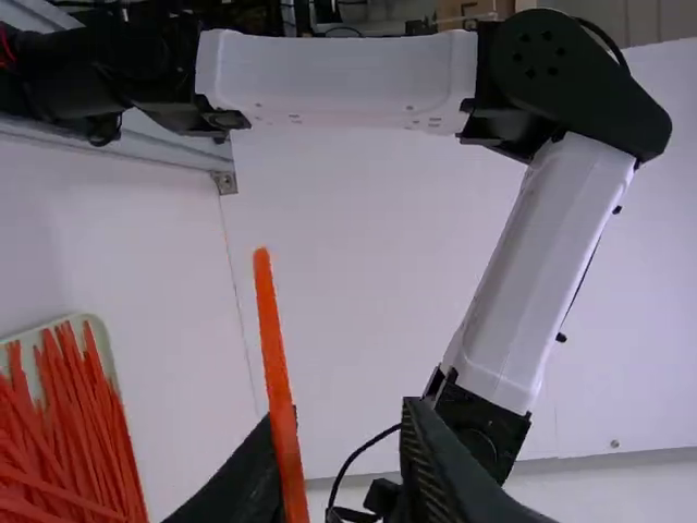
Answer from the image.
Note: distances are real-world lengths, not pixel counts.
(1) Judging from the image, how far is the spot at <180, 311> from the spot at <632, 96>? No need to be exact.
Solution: 22 inches
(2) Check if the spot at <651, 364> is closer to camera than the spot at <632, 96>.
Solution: No
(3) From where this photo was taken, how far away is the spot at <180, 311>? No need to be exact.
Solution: 24 inches
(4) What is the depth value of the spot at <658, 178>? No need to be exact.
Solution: 31 inches
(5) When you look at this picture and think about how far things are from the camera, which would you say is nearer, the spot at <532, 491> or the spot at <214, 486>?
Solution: The spot at <214, 486>
